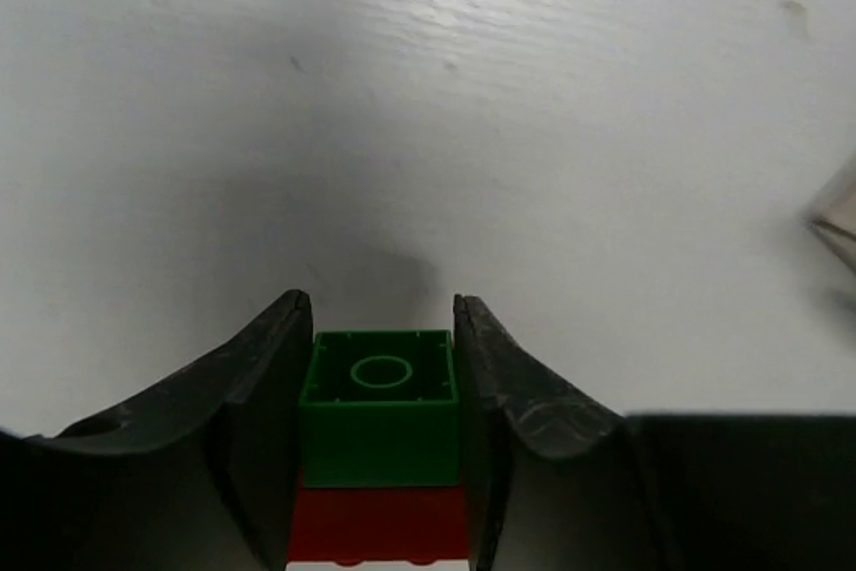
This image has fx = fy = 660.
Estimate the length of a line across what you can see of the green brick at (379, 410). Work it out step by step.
True size ≈ 3.3 cm
Opposite edges: (379, 332), (379, 486)
Size in pixels = 486 − 332 = 154 px
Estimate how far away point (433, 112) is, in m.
0.161
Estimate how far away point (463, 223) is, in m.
0.172
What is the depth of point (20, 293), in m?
0.161
